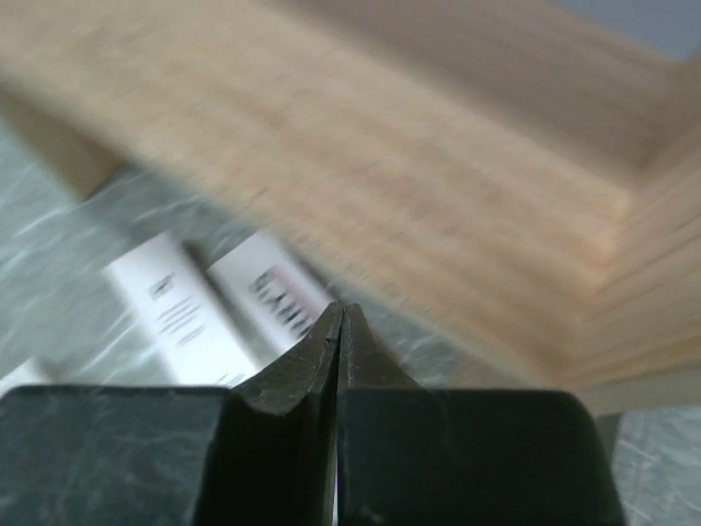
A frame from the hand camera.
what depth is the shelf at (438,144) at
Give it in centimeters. 19.4
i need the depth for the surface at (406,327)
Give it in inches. 15.0
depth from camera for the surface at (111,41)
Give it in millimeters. 205
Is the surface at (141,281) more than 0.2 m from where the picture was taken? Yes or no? Yes
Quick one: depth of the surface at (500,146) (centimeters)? 19.6
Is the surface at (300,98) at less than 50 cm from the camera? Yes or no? Yes
